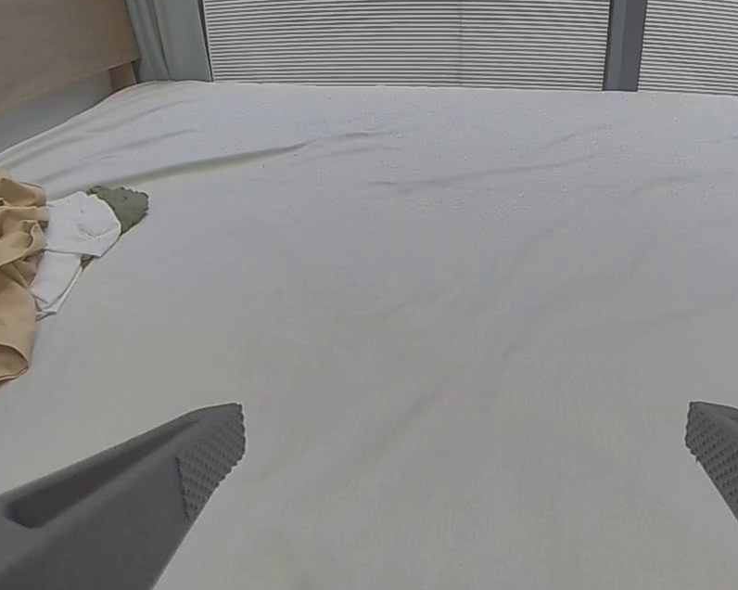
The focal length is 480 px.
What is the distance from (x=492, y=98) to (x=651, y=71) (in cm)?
54.1

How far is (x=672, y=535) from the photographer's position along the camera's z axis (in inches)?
11.40

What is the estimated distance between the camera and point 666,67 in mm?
1127

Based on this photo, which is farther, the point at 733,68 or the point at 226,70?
the point at 226,70

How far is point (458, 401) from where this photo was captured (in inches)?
16.45

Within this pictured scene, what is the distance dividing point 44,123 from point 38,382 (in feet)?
3.714

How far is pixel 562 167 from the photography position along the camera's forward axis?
770mm

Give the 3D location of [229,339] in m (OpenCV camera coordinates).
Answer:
(-0.147, 0.049, 0.519)

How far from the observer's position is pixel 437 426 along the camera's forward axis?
15.81 inches

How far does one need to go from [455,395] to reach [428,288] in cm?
15.6

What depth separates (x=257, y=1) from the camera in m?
1.397

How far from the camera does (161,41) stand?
1.388 metres

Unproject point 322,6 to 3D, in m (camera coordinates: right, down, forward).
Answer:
(-0.181, -0.901, 1.367)

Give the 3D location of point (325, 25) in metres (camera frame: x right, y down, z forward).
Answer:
(-0.166, -0.850, 1.399)

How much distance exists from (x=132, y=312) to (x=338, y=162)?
0.447 metres

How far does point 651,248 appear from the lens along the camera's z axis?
556 mm

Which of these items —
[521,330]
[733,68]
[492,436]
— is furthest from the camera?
[733,68]

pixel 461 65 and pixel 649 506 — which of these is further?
pixel 461 65

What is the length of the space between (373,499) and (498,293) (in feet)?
0.871

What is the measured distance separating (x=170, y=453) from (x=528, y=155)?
85.5cm

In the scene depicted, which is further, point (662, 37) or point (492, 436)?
point (662, 37)

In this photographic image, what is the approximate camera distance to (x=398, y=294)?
1.788 ft

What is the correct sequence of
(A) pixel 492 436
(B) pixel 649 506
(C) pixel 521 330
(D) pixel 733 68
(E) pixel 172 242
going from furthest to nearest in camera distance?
(D) pixel 733 68, (E) pixel 172 242, (C) pixel 521 330, (A) pixel 492 436, (B) pixel 649 506
